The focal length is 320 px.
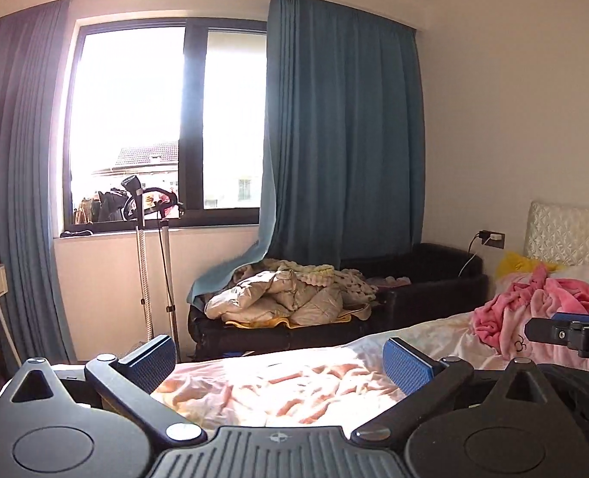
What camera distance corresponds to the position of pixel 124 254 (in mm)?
1630

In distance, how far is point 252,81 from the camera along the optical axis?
1917 millimetres

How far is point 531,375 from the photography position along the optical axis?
2.83 inches

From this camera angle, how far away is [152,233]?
162.1 centimetres

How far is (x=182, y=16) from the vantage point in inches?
65.95

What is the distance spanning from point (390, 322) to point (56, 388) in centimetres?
146.8

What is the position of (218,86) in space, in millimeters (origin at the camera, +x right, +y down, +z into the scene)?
(-472, -982, 1859)

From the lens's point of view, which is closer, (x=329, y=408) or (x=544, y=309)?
(x=329, y=408)

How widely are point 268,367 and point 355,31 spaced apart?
213.3 cm

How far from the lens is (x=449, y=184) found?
6.361ft

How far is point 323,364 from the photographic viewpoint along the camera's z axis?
0.756 meters

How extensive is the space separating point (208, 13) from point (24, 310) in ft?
7.147

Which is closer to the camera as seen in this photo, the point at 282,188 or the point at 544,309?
the point at 544,309

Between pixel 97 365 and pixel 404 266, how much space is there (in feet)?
7.318

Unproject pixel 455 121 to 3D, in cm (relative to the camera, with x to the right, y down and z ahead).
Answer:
(105.4, -78.2, 182.2)

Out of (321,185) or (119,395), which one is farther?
(321,185)

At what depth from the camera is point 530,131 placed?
1.271 metres

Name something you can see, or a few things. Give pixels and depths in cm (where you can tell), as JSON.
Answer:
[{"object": "bed", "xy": [265, 387], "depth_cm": 65.1}, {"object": "garment steamer stand", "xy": [167, 267], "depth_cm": 138.8}, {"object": "black garment", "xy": [587, 409]}, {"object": "black sofa", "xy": [432, 293], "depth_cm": 139.0}]
